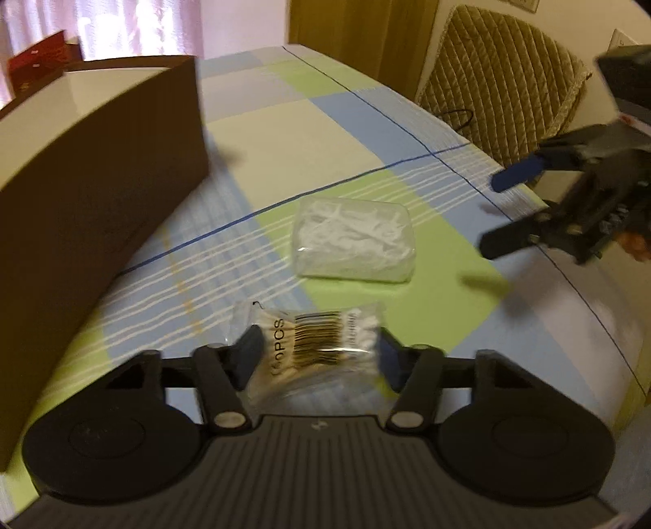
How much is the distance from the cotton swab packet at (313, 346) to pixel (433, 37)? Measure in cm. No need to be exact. Around 98 cm, point to point.
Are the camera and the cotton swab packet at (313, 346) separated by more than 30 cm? No.
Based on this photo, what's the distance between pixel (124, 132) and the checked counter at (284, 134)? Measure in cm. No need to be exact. About 19 cm.
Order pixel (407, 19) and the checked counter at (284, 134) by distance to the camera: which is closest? That would be the checked counter at (284, 134).
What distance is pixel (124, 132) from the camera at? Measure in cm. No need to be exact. About 15 cm.
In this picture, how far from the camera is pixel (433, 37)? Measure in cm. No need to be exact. Maybe 70 cm.
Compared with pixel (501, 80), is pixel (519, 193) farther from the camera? No.
